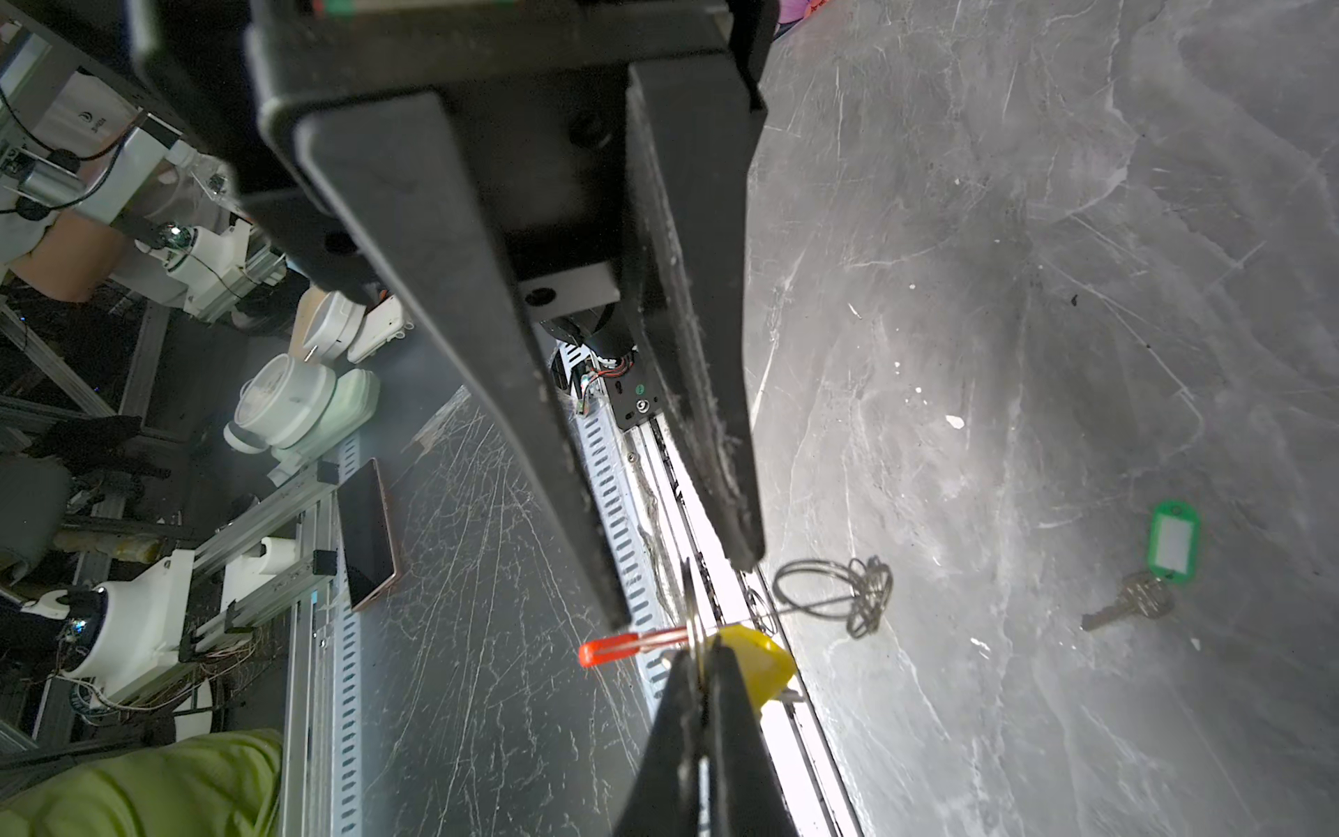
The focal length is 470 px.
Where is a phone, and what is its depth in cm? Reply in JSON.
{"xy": [370, 536], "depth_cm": 57.1}
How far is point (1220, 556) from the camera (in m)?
0.284
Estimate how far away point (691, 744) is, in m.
0.069
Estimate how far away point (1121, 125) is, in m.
0.385
